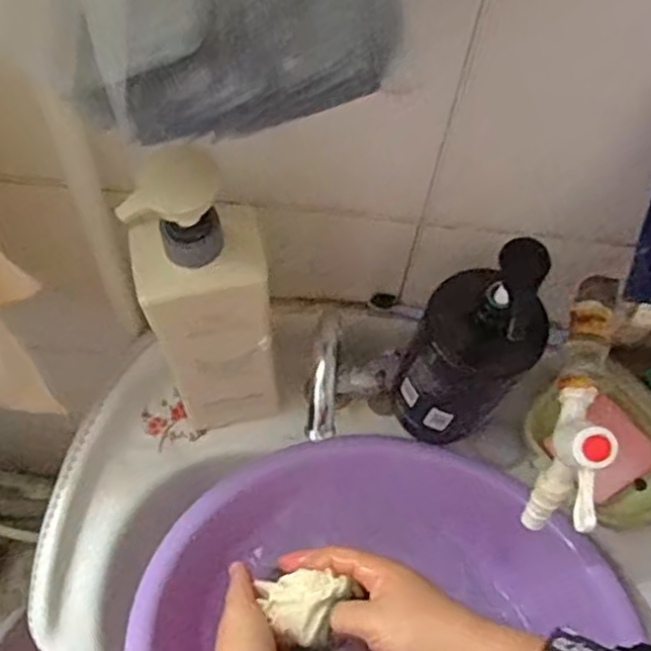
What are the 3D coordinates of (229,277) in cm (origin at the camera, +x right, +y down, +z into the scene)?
(-5.8, -2.8, 43.3)

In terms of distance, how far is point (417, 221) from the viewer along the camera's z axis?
0.51m

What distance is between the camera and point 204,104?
0.961ft

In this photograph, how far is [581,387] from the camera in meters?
0.46

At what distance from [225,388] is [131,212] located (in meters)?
0.20

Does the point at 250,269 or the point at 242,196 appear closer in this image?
the point at 250,269

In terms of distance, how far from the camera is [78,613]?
0.51m

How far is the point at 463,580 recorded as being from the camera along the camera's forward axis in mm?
593

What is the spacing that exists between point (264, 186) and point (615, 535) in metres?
0.38

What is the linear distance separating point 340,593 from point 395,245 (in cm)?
24.6

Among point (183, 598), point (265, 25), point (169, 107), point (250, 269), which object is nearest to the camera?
point (265, 25)

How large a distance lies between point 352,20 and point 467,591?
0.48 m

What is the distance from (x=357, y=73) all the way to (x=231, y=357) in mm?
275

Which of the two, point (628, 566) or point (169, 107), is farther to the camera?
point (628, 566)

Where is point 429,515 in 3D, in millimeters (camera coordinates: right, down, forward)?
(85, 157, 591)

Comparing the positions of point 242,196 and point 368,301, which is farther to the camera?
point 368,301

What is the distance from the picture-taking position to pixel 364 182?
0.49 m

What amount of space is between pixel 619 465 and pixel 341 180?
1.002ft

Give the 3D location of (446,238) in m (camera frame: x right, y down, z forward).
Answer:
(0.080, -0.057, 0.511)

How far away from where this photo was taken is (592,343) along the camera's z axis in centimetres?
46.5

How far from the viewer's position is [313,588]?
1.429ft

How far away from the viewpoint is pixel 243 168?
0.49 m

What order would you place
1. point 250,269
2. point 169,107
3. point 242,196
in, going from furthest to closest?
point 242,196
point 250,269
point 169,107
